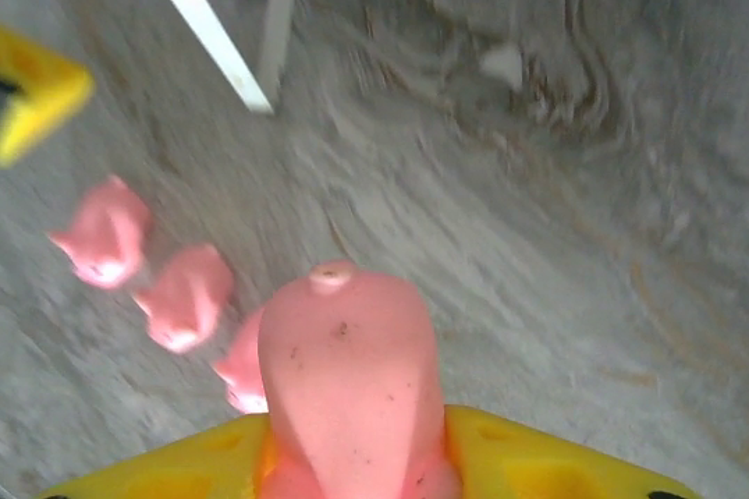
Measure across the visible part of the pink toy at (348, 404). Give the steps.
Physical size ~ 2.7 cm
Edge pixels: (268, 404), (442, 405)
Apparent size = sqrt((442 - 268)**2 + (405 - 404)**2) = 174 px
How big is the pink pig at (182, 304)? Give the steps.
Physical size ~ 4.4 cm
Edge pixels: (150, 336), (225, 263)
Apparent size = sqrt((225 - 150)**2 + (336 - 263)**2) = 105 px
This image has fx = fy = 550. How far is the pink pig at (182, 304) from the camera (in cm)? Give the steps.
Depth = focal length * physical size / apparent size = 550 * 4.4 / 105 = 23.0 cm
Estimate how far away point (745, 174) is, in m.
0.235
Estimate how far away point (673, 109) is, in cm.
24.3
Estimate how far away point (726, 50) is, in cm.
24.4
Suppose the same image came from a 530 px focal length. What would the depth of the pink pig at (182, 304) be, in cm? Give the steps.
Depth = focal length * physical size / apparent size = 530 * 4.4 / 105 = 22.2 cm
